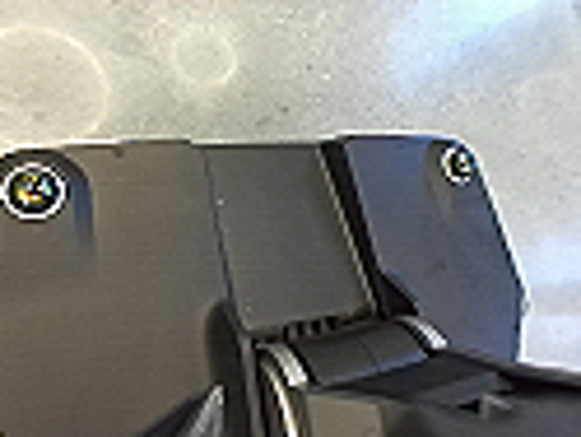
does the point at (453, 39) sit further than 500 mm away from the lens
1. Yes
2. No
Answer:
1
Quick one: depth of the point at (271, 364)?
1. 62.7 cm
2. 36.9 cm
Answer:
2
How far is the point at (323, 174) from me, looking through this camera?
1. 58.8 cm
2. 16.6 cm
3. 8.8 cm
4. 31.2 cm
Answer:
1
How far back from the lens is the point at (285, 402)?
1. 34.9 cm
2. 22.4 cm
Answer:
1
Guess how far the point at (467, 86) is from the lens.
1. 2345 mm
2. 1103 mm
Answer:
2
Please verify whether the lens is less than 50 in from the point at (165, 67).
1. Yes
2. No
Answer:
1
